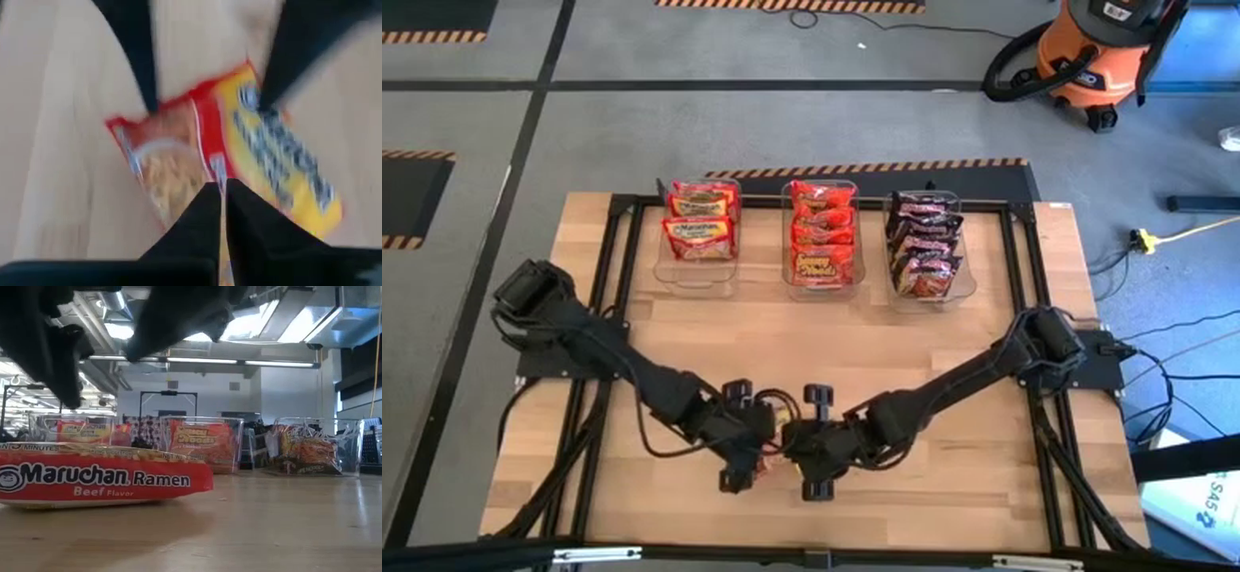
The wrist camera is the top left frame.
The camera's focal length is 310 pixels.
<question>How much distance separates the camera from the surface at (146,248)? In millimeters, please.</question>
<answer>The depth is 193 millimeters.</answer>
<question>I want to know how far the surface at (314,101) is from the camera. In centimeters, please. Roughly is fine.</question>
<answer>Depth: 24 centimeters.</answer>
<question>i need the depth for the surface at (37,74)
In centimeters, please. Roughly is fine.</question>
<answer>It's roughly 23 centimeters from the lens.</answer>
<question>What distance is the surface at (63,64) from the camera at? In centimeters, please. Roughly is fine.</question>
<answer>I'd say 23 centimeters.</answer>
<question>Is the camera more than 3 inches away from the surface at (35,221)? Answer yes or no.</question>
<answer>Yes.</answer>
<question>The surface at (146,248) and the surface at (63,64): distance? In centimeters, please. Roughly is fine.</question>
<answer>It comes to 15 centimeters.</answer>
